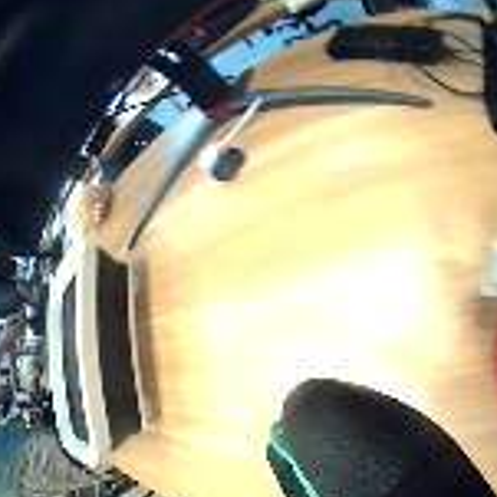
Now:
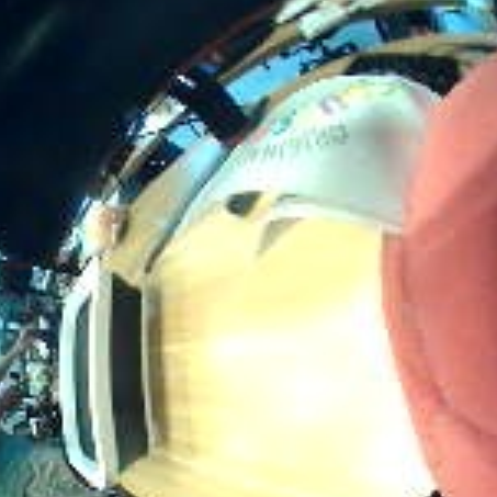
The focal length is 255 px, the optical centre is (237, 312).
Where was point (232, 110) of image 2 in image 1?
[215, 82]
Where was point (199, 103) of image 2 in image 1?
[181, 77]
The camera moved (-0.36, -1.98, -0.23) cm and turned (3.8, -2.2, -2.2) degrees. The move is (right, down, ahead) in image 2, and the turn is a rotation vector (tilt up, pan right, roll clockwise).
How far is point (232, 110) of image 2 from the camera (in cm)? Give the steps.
In image 1: (215, 82)
Lens distortion: too large to triangulate
Depth by eye ≈ 28.8 cm
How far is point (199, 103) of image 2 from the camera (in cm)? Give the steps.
In image 1: (181, 77)
Lens distortion: too large to triangulate
Depth by eye ≈ 26.9 cm
